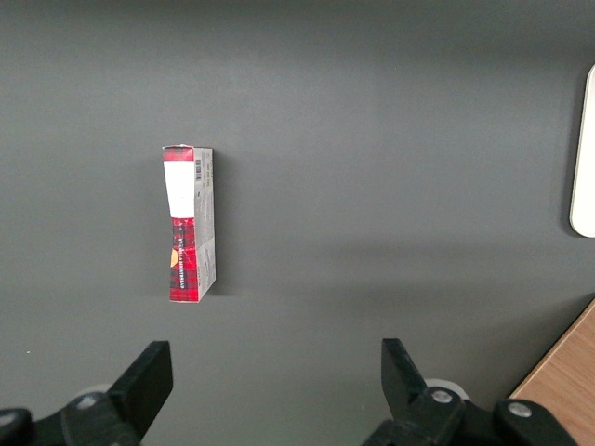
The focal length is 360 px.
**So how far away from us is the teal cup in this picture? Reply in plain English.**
This photo doesn't show any teal cup.

